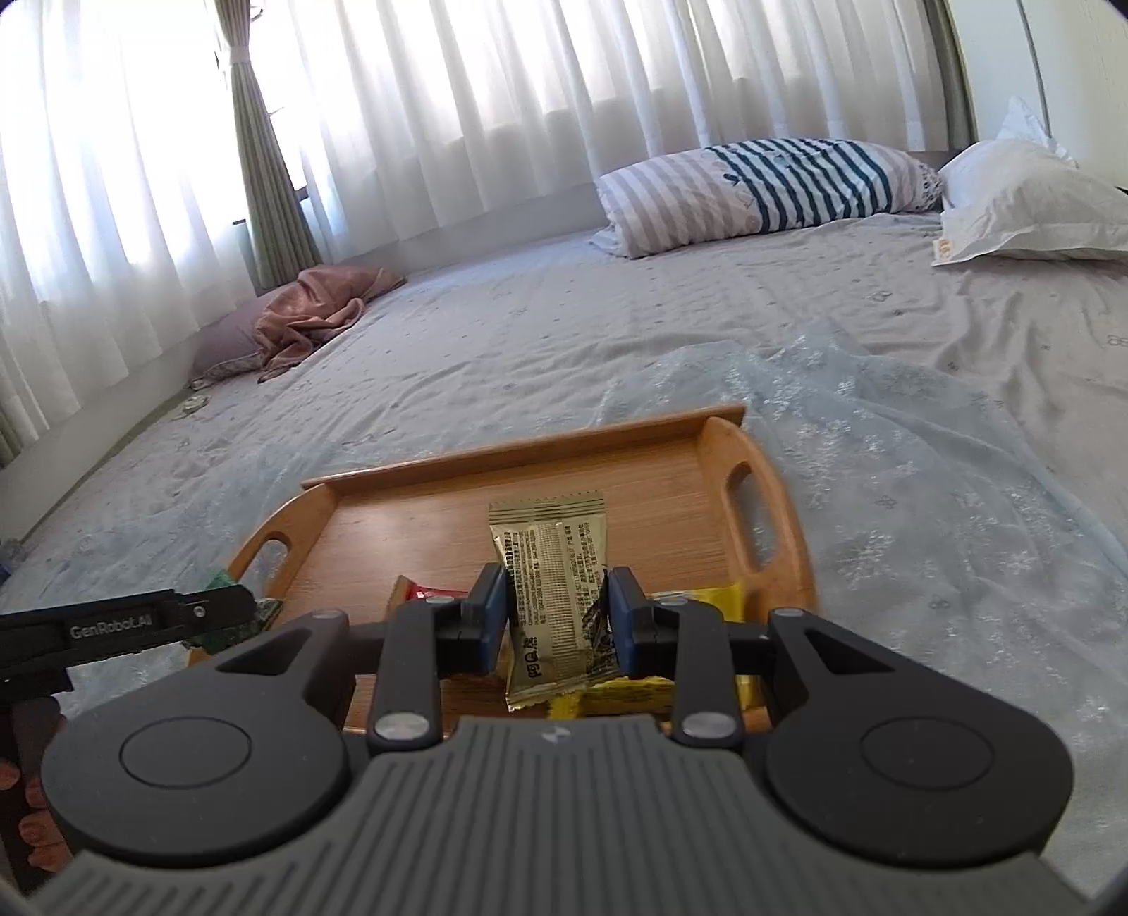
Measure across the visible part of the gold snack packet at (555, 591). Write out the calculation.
True size ≈ 5.3 cm
Edges: (545, 497), (566, 692)
Apparent size = √((566 - 545)² + (692 - 497)²) = 196 px
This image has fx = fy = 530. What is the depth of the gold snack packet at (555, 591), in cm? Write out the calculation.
Depth = focal length × true size / apparent size = 530 × 5.3 / 196 = 14.3 cm
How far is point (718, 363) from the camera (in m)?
0.455
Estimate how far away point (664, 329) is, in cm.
63.5
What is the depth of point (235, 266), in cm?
132.6
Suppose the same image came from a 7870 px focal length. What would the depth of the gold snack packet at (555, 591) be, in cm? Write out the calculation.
Depth = focal length × true size / apparent size = 7870 × 5.3 / 196 = 212.8 cm
